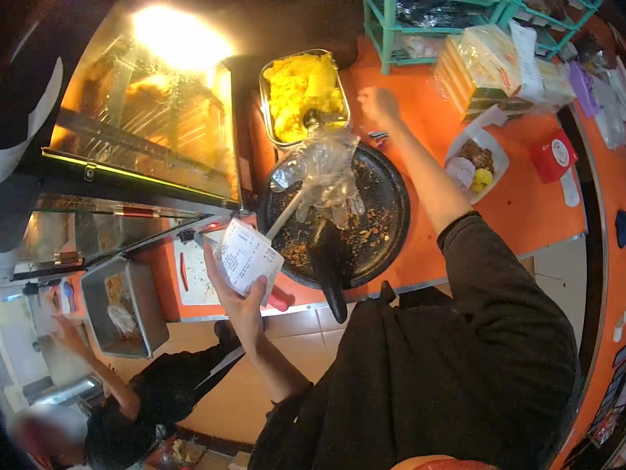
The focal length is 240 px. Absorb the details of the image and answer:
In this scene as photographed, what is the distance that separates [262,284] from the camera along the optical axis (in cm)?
32.2

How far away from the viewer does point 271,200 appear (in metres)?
0.565

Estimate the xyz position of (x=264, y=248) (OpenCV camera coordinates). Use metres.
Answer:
(-0.068, 0.019, 0.332)

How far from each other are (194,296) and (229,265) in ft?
1.544

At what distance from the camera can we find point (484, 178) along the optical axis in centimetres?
47.5

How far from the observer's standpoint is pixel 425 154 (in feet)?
1.120

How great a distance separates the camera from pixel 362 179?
1.779ft

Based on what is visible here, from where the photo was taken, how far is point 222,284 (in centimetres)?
30.6

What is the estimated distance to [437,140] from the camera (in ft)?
1.734

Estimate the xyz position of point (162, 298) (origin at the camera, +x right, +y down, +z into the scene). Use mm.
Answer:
(-516, 206, 680)

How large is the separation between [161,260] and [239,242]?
1.877ft

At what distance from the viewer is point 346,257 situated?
0.544 m

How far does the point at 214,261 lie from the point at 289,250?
26.7cm

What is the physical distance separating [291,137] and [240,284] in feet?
1.311

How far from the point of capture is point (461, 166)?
18.57 inches

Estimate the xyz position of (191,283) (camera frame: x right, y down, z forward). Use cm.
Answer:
(-38.3, 14.6, 67.5)
